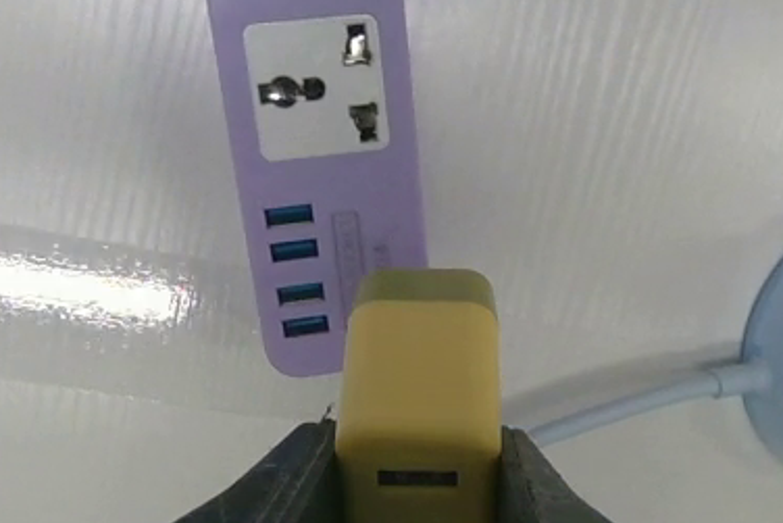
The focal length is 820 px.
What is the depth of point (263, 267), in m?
0.221
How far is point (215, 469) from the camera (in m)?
0.269
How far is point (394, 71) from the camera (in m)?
0.211
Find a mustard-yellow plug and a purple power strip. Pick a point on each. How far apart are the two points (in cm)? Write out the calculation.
Mustard-yellow plug: at (419, 363), depth ≈ 13.1 cm
Purple power strip: at (315, 113), depth ≈ 21.0 cm
Offset across the image ≈ 6.9 cm
Depth offset = 21.0 - 13.1 = 7.9 cm
Distance = sqrt(offset across the image^2 + depth offset^2) = sqrt(6.9^2 + 7.9^2) = 10.5 cm
